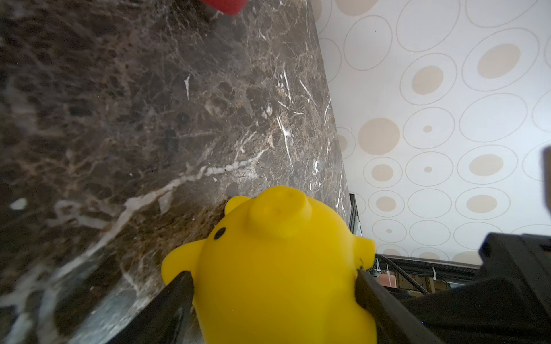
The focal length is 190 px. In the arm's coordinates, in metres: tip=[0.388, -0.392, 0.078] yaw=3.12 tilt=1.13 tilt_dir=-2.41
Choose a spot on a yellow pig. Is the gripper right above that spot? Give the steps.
Yellow pig: pixel (283, 262)
Going straight down, the gripper lands at: (273, 280)
Offset right in the image ≈ -0.011 m (as if seen from straight overhead; perspective puts the point's pixel right of the landing spot)
Offset up in the image ≈ 0.011 m
Image right, in the arm's axes = (cos(yaw), sin(yaw)) = (cos(3.12), sin(3.12)) = (-1.000, 0.022)
Image up, in the arm's axes = (-sin(yaw), cos(yaw)) = (-0.022, -1.000)
Move = offset right × image right + offset up × image up = -0.011 × (-1.000, 0.022) + 0.011 × (-0.022, -1.000) = (0.011, -0.011) m
Target = tip + move = (0.388, -0.392) + (0.011, -0.011) = (0.399, -0.403) m
Distance to move = √(0.011² + (-0.011)²) = 0.016 m
Lined up (within 0.02 m)? 0.016 < 0.02, so yes
